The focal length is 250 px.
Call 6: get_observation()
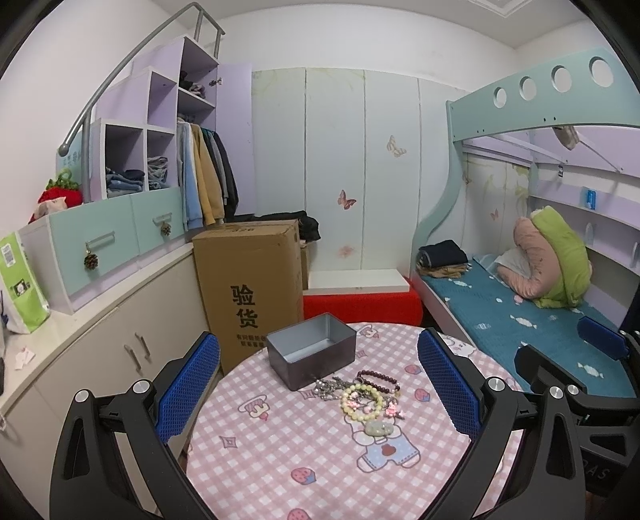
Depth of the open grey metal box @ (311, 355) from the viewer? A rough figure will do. 38 cm
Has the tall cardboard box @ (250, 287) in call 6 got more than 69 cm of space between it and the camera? yes
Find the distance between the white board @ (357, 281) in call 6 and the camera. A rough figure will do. 158 cm
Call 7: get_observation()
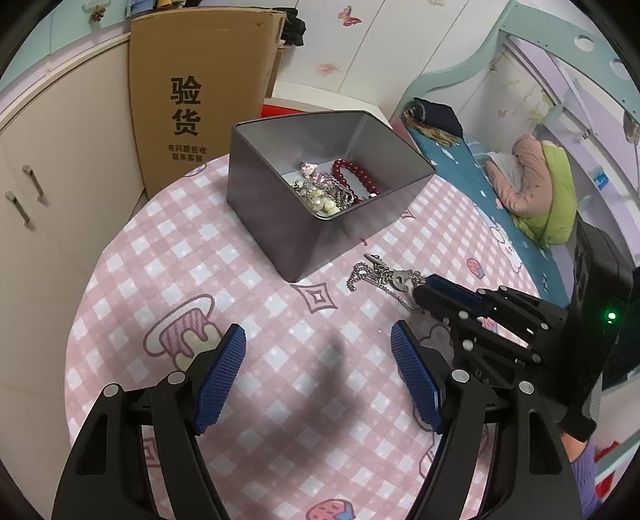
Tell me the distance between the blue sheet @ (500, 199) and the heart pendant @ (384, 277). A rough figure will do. 145 cm
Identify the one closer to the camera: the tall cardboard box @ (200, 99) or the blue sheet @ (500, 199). the tall cardboard box
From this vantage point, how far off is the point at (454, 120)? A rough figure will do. 108 cm
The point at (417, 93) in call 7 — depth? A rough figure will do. 113 cm
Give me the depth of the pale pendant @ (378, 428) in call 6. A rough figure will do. 29 cm
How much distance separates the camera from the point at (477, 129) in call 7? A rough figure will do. 129 cm
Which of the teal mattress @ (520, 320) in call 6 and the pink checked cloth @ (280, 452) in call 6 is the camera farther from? the teal mattress
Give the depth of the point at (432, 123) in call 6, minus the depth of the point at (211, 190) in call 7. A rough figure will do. 121 cm
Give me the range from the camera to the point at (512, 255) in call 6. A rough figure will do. 128 cm
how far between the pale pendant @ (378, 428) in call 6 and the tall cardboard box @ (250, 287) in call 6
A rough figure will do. 86 cm
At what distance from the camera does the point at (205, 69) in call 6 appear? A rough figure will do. 119 cm
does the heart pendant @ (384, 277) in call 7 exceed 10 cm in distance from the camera yes
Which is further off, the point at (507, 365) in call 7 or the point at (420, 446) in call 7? the point at (420, 446) in call 7
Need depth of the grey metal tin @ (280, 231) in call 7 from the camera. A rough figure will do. 14 cm
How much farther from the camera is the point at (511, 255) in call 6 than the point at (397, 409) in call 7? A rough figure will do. 115 cm
